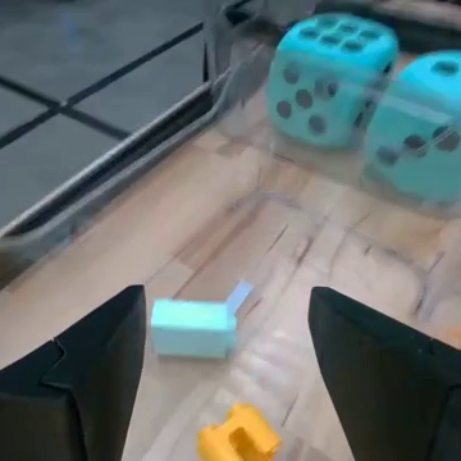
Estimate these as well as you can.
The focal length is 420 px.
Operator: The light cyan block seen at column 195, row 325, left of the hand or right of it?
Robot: left
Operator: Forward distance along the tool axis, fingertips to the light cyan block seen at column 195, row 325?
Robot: 8.4 centimeters
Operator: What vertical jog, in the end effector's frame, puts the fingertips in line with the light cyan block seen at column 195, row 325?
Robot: down by 5.9 centimeters
